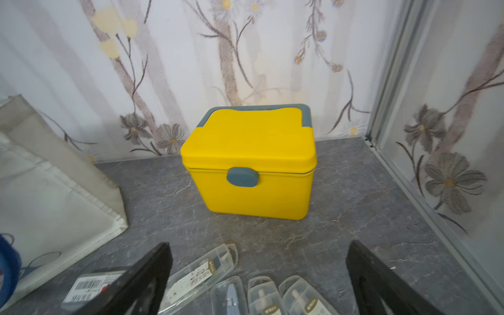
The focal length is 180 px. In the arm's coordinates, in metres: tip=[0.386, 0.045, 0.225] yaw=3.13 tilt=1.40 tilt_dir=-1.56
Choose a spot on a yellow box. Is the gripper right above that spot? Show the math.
Yellow box: pixel (249, 154)
Spot straight below the gripper: below the picture
Error right in the picture ≈ -0.018 m
Error up in the picture ≈ 0.158 m
Picture right, in the arm's axes = (cos(yaw), sin(yaw)) = (cos(3.13), sin(3.13)) = (-1.000, 0.012)
Picture up, in the arm's axes = (-sin(yaw), cos(yaw)) = (-0.012, -1.000)
Move = error right · picture right + error up · picture up = -0.018 · (-1.000, 0.012) + 0.158 · (-0.012, -1.000) = (0.016, -0.158) m
Goal = tip + move = (0.386, 0.045) + (0.016, -0.158) = (0.402, -0.113) m
Length of the move = √(0.016² + (-0.158)²) = 0.159 m
Lined up (within 0.02 m)? 0.159 ≥ 0.02, so no
